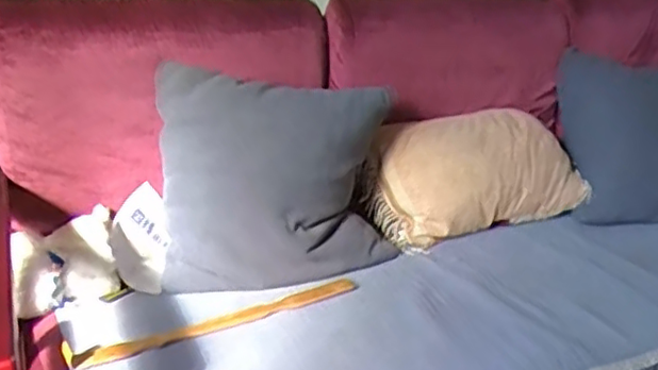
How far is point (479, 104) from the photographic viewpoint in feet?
4.90

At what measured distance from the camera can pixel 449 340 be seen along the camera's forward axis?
1.04 m

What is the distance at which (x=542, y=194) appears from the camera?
4.598 feet

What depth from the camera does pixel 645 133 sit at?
4.747ft

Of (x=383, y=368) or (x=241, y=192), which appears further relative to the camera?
(x=241, y=192)

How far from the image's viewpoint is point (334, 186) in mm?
1190

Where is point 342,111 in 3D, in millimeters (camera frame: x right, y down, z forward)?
(22, -121, 1130)

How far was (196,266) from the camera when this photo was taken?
113.3 centimetres

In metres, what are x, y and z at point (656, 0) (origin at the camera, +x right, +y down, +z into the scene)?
(0.769, -0.434, 1.624)

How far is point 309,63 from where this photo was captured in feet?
4.08

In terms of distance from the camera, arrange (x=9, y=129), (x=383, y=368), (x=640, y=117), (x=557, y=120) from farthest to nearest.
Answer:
(x=557, y=120)
(x=640, y=117)
(x=9, y=129)
(x=383, y=368)

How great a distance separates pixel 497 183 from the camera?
52.79 inches

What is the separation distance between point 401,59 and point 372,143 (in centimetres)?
18.1

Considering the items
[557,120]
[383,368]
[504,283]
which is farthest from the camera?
[557,120]

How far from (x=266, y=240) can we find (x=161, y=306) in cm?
20.6

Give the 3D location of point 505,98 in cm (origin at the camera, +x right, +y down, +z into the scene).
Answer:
(38.9, -19.2, 152.7)

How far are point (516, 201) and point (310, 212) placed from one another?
0.46 m

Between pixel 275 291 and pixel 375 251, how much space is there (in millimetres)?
215

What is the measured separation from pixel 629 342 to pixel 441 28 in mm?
684

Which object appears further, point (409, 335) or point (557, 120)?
point (557, 120)

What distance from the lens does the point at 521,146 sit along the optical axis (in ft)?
4.53

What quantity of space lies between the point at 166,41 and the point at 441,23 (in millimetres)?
572
